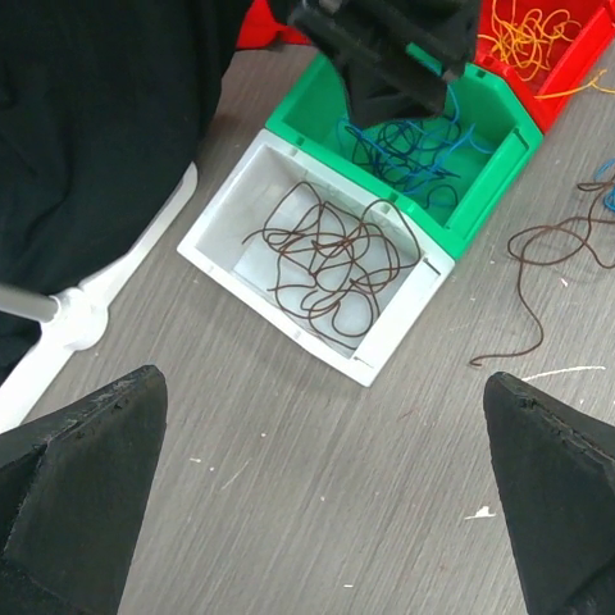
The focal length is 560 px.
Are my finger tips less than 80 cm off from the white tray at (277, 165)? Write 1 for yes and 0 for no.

1

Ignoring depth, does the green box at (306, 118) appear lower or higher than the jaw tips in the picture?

Higher.

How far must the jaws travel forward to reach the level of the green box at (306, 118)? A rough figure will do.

Roughly 34 cm.

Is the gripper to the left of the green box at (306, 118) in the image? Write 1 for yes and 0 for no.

0

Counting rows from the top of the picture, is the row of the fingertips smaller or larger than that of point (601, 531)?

Smaller.

